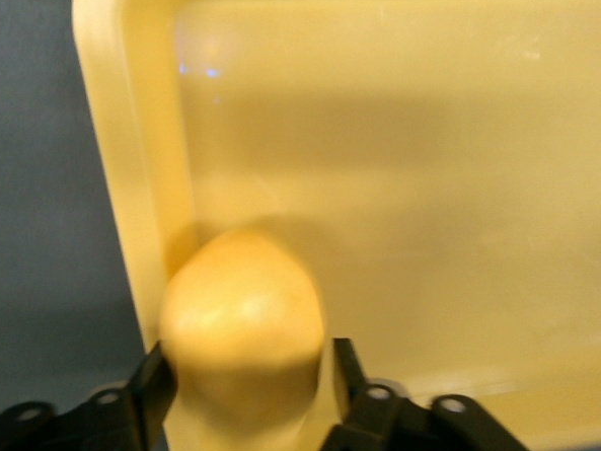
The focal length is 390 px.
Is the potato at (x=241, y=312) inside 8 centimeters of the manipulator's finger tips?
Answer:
Yes
